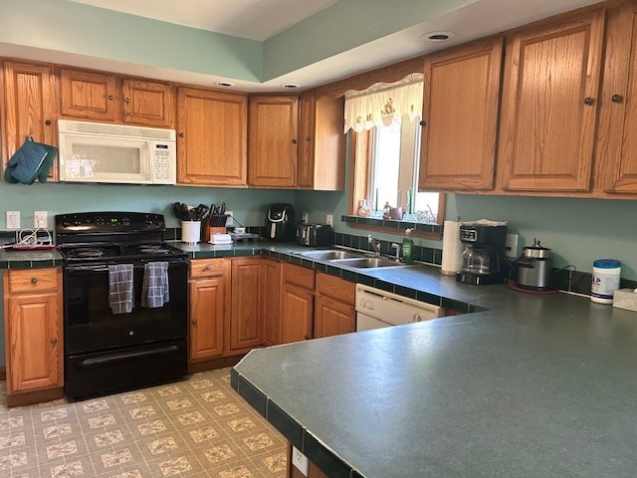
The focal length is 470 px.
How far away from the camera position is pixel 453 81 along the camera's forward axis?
97.1 inches

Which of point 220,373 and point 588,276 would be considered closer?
point 588,276

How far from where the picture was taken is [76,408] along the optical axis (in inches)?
112

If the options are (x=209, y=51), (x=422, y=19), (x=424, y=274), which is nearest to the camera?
(x=422, y=19)

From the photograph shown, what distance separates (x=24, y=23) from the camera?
2.68m

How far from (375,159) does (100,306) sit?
7.22 ft

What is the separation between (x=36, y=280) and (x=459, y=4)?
106 inches

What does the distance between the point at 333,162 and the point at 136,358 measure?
2.03 metres

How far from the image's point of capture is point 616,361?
135 cm

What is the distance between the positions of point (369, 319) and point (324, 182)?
1.48 meters

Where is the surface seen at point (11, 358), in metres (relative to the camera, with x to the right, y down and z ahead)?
(-1.82, 0.71, 2.81)

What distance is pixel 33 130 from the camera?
3.07 meters

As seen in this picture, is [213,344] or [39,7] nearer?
[39,7]

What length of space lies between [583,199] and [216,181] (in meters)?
2.57

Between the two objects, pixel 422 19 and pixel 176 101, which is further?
pixel 176 101

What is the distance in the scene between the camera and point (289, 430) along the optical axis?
97 centimetres

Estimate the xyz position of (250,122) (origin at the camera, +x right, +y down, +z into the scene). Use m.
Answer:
(-0.55, -0.94, 3.86)

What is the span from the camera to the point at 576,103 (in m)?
1.95

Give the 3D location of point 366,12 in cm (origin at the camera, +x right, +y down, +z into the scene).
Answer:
(25, -118, 248)

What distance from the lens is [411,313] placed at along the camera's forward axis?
2.30 meters

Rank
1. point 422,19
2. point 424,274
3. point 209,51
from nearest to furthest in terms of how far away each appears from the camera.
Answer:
point 422,19 → point 424,274 → point 209,51

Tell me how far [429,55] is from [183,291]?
2168 mm

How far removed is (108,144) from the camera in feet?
10.8
